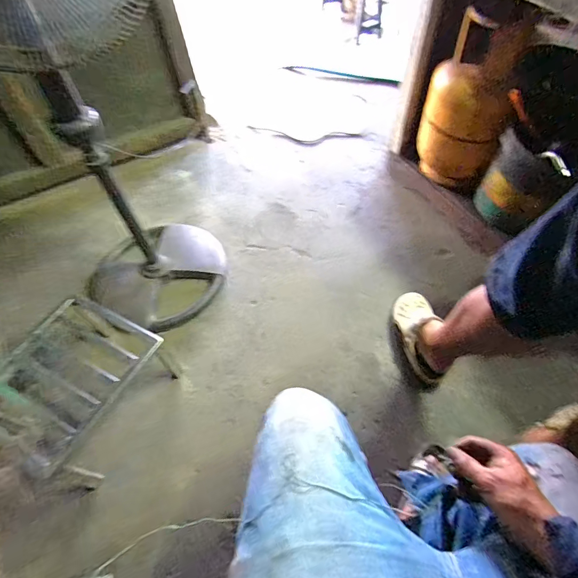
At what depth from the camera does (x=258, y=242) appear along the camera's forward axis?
4.796 ft

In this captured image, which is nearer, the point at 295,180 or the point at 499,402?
the point at 499,402

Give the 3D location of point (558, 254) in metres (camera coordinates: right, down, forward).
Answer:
(0.404, -0.052, 0.536)

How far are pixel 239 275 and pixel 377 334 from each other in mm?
504

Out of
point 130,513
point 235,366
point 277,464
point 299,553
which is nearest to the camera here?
point 299,553

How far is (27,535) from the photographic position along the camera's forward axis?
970mm

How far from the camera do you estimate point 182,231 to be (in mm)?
1403

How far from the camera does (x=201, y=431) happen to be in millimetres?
1093

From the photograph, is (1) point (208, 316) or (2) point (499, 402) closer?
(2) point (499, 402)

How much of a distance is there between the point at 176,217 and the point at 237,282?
407 millimetres

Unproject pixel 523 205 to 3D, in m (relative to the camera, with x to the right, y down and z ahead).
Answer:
(0.742, -0.263, 1.131)

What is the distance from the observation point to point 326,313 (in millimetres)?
1242

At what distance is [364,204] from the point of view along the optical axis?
4.906 ft

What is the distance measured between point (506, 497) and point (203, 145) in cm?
166.1

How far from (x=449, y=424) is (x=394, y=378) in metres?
0.187

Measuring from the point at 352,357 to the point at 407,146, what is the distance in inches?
33.55

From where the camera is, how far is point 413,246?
135.3 cm

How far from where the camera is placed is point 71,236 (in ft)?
4.446

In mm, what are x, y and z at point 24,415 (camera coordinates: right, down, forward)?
(-684, 326, 1126)

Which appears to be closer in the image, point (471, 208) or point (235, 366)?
point (235, 366)

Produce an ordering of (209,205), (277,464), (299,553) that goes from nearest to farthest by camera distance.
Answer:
(299,553), (277,464), (209,205)

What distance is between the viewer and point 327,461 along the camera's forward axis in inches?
19.80

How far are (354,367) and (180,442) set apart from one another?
19.88 inches
